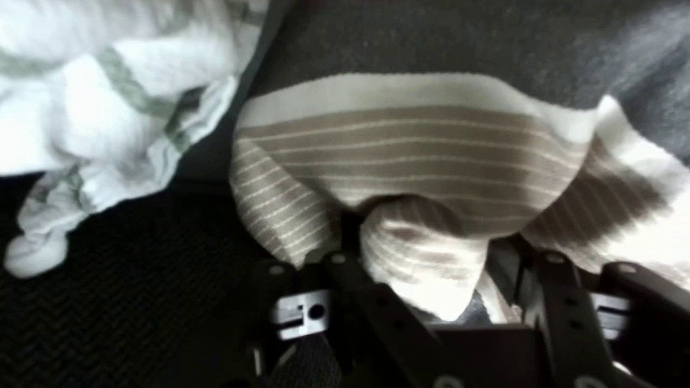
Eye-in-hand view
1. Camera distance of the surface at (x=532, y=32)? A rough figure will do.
0.10 metres
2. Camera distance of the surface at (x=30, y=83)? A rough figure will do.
0.07 metres
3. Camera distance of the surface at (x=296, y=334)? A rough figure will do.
0.12 metres
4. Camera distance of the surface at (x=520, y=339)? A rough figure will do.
0.09 metres
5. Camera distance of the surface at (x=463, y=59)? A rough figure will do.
0.10 metres
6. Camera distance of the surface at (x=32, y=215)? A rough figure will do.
0.10 metres
